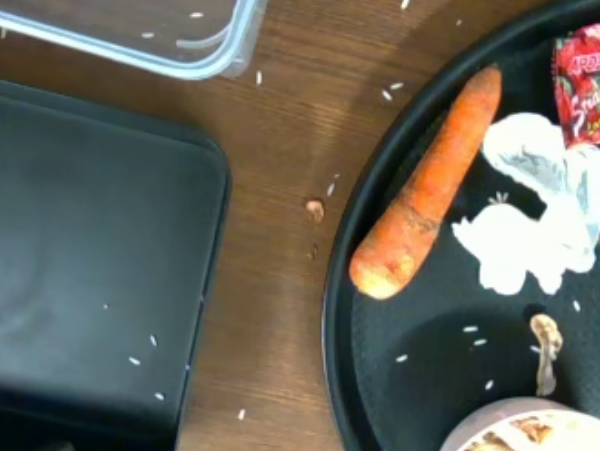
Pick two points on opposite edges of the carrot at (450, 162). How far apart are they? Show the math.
True size ≈ 12.1 cm
Endpoints: (365, 293), (501, 86)
Apparent size = √((501 - 365)² + (293 - 86)²) = 248 px
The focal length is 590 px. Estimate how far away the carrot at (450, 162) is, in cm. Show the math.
Depth = focal length · true size / apparent size = 590 · 12.1 / 248 = 28.8 cm
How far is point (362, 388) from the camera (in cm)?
33.1
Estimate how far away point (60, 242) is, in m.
0.31
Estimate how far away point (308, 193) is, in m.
0.32
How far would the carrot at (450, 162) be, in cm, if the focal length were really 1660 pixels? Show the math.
Depth = focal length · true size / apparent size = 1660 · 12.1 / 248 = 81.0 cm
